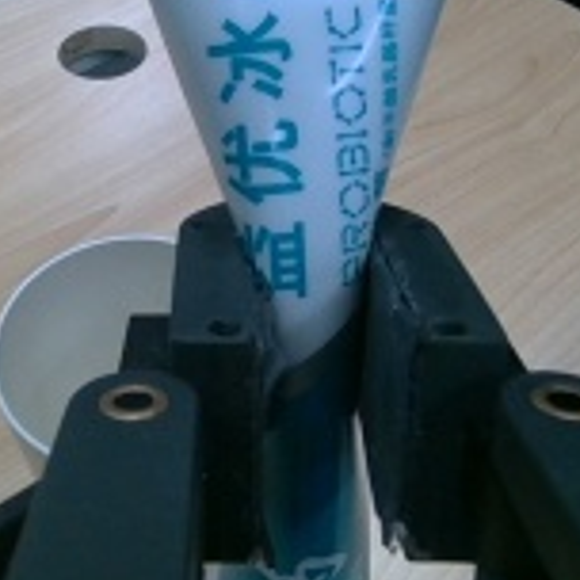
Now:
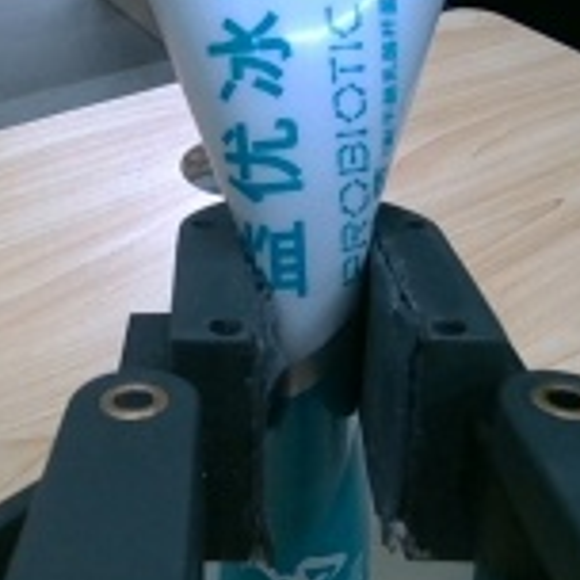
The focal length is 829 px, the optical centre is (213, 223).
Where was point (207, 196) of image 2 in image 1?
[84, 80]
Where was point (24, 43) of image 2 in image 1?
out of view
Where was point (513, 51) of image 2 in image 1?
out of view
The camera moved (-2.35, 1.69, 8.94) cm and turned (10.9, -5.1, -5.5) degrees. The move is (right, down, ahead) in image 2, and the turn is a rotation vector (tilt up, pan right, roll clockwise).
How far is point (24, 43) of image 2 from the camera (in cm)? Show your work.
Match in image 1: out of view, so can't triangulate
Depth by eye ≈ 184.4 cm
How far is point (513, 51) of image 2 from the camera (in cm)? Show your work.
Match in image 1: out of view, so can't triangulate
Depth by eye ≈ 50.3 cm
